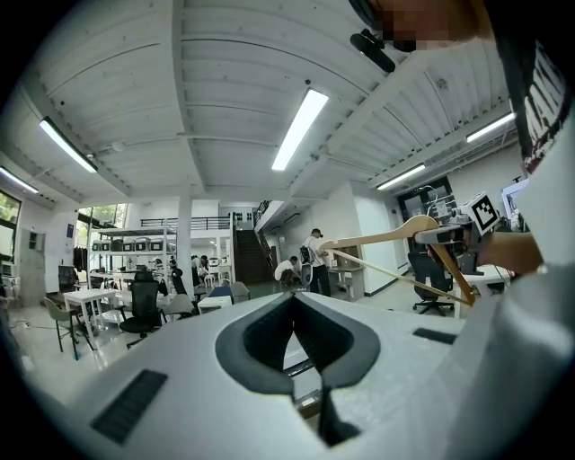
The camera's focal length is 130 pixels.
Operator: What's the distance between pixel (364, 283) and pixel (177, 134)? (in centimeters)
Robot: Just about 414.2 cm.
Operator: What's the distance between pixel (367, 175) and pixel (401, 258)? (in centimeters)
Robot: Just about 270.9 cm.
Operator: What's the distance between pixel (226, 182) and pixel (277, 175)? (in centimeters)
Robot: Just about 111.3 cm.
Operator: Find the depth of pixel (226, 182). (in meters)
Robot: Around 2.722 m.
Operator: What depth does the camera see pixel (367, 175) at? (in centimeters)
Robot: Pixel (367, 175) sits about 299.4 cm away.
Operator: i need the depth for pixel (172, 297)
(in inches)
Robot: Close to 64.6 in.
